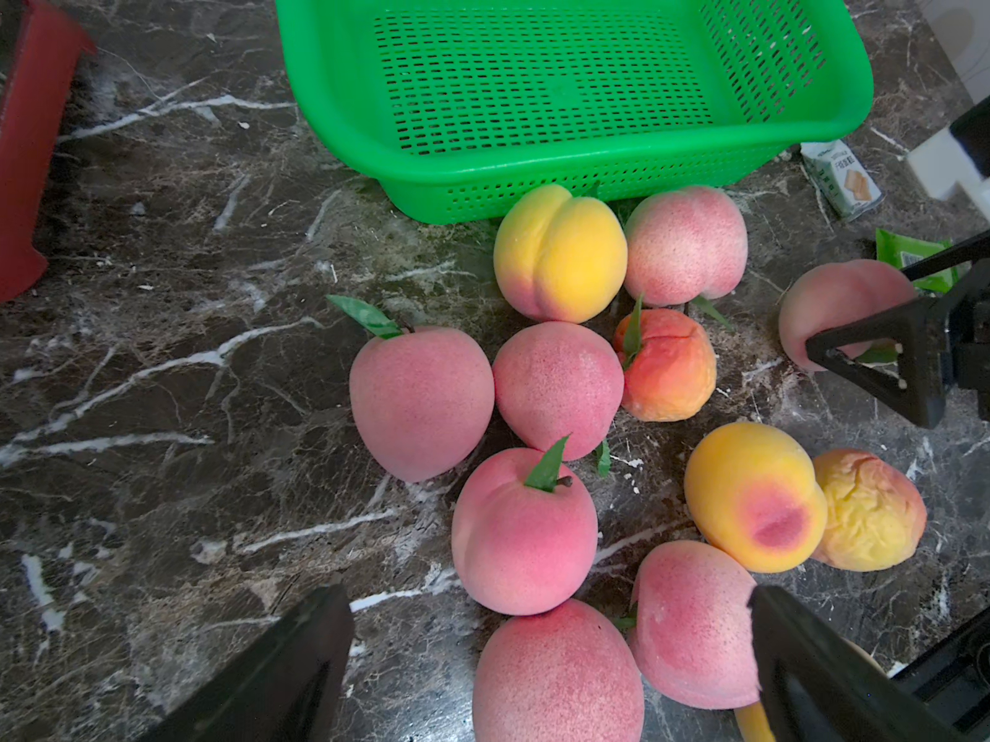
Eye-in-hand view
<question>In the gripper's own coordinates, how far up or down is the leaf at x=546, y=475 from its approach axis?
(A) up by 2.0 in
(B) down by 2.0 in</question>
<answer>B</answer>
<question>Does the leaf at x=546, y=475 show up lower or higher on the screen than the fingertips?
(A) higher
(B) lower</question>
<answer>A</answer>
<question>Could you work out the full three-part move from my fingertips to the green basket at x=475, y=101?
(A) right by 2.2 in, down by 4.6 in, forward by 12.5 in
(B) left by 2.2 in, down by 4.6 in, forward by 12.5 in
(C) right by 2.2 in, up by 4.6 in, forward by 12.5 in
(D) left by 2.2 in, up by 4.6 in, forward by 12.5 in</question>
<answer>D</answer>
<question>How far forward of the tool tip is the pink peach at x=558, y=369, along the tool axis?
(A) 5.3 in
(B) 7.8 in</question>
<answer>A</answer>
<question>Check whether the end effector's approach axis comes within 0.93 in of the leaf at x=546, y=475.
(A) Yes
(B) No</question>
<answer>B</answer>
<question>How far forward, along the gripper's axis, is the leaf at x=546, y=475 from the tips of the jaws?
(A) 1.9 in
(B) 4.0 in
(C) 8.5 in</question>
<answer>B</answer>
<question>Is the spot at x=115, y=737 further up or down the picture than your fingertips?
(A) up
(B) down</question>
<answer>B</answer>
